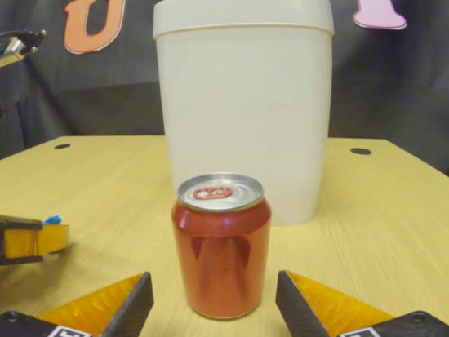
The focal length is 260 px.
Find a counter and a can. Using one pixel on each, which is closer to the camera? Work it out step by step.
Counter: at (411, 228), depth: about 26.4 cm
Can: at (222, 244), depth: about 14.8 cm
Compare the depths: 14.8 < 26.4
Answer: can
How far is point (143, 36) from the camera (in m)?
0.73
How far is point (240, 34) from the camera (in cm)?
23.3
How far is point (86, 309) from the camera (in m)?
0.10
